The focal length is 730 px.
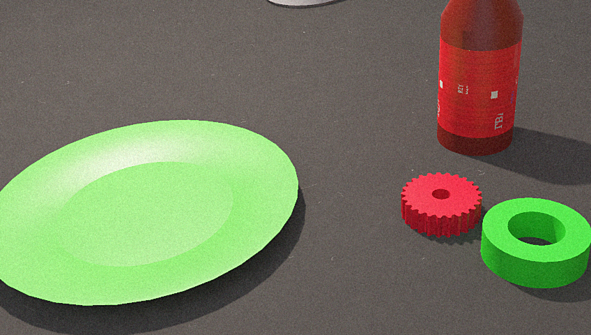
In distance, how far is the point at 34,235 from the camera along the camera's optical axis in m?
0.47

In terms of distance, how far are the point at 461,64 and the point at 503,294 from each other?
6.50 inches

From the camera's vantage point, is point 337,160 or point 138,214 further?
point 337,160

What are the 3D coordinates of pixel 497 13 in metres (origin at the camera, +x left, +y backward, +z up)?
(-0.131, -0.469, 0.099)

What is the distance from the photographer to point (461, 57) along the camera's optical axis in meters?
0.49

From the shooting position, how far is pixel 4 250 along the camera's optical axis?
0.45m

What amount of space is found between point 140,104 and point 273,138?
0.459 ft

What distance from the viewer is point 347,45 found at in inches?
27.80

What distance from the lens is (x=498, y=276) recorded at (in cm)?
41.2

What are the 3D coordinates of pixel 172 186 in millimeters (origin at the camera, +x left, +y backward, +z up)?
(87, -510, -13)

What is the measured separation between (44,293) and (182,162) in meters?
0.16

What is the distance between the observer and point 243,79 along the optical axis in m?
0.66

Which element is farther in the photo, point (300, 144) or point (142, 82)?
point (142, 82)

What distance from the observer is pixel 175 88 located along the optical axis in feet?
2.14

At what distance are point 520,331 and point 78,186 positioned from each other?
315 mm

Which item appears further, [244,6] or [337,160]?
[244,6]

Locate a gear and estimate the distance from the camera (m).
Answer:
[441, 204], 0.449 m

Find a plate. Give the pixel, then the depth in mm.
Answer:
(143,211), 487 mm

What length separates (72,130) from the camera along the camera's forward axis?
60.0 cm
